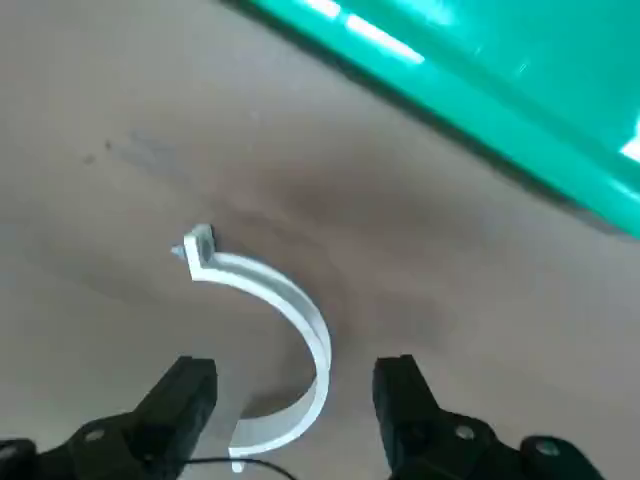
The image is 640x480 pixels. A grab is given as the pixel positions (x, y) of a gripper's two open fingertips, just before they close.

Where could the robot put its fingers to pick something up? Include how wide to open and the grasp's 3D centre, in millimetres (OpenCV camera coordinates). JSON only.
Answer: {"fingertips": [[292, 344], [350, 344]], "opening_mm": 31, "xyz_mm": [-1, 53, 204]}

